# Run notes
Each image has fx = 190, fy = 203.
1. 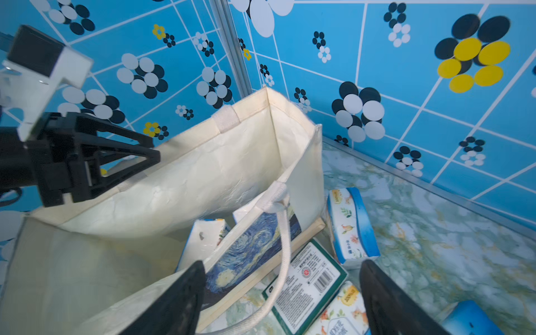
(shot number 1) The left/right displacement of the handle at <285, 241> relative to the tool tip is 0.8 cm to the right.
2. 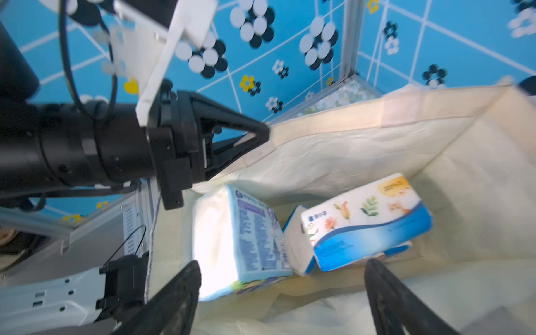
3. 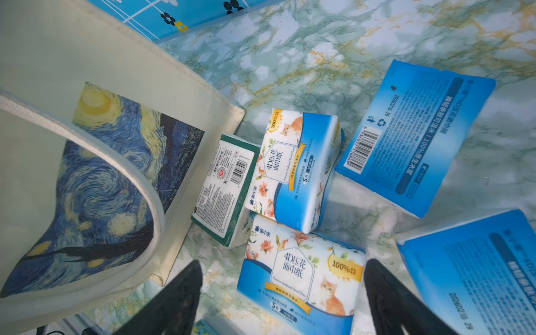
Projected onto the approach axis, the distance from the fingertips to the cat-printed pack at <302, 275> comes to 6.5 cm.
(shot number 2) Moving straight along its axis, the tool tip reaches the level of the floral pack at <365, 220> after 10.3 cm.
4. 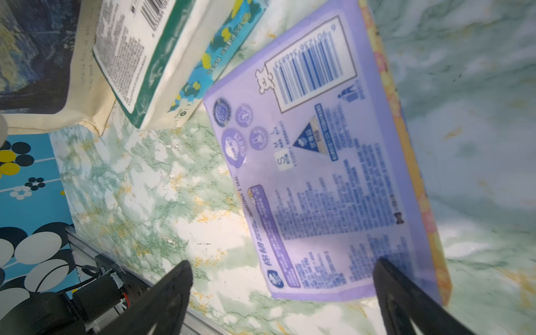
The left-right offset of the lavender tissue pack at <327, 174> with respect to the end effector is 2.3 cm to the right.
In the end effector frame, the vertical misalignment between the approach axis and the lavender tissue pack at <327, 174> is 4.4 cm up.
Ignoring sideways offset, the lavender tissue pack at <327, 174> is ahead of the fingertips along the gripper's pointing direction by 1.5 cm.
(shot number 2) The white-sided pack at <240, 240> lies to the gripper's left.
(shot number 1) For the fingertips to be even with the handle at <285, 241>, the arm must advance 10.9 cm.
